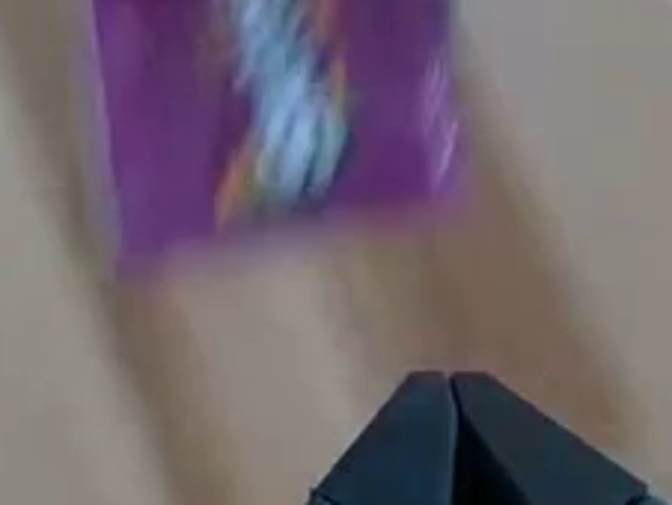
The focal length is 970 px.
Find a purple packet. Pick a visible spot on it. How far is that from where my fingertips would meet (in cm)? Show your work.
Where the fingertips would meet: pixel (466, 414), depth ≈ 10.9 cm
Purple packet: pixel (272, 19), depth ≈ 19.8 cm
Ahead = object depth − fingertip depth = 19.8 − 10.9 = 8.9 cm
Right of the fingertips ≈ -3.1 cm
Down from the fingertips ≈ -6.6 cm
Total distance = √(ahead² + right² + down²) = √(8.9² + (-3.1)² + (-6.6)²) = 11.5 cm
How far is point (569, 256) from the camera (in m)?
0.19
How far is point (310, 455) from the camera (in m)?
0.18
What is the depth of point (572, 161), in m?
0.19
